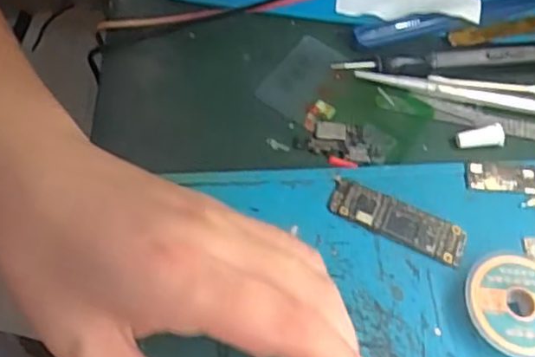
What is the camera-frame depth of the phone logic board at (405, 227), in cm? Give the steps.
Edges: (331, 192), (463, 251)
True size across the view: about 6.8 cm
Size in the image = sqrt((463 - 331)^2 + (251 - 192)^2) = 145 px
Focal length: about 630 px
Distance from the camera = focal length * true size / size in the image = 630 * 6.8 / 145 = 29.5 cm
